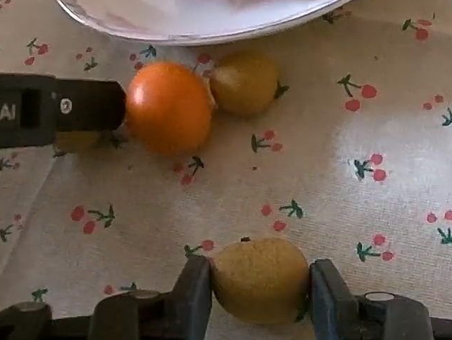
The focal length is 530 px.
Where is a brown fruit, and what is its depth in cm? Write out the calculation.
Pixel: (260, 281)
Edge pixels: (256, 238), (267, 325)
Size in the image = √((267 − 256)² + (325 − 238)²) = 88 px
Physical size ≈ 2.4 cm
Distance from the camera = focal length × physical size / size in the image = 530 × 2.4 / 88 = 14.5 cm
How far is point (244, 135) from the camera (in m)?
0.205
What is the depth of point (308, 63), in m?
0.215
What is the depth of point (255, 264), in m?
0.135
